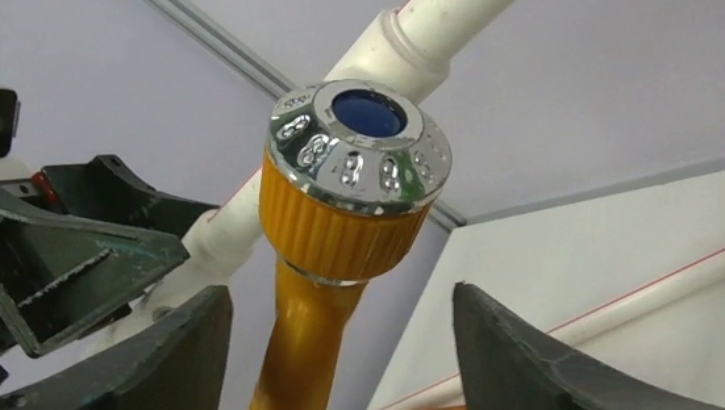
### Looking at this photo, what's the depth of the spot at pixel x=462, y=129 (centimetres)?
Approximately 78.1 centimetres.

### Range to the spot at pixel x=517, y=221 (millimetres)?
Approximately 812 millimetres.

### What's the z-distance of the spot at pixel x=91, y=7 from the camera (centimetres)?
Approximately 77.7 centimetres.

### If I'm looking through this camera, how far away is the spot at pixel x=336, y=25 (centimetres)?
Approximately 71.9 centimetres.

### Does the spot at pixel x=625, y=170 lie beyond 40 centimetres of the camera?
Yes.

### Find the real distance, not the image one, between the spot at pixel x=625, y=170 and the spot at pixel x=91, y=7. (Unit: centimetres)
Approximately 73.0 centimetres.

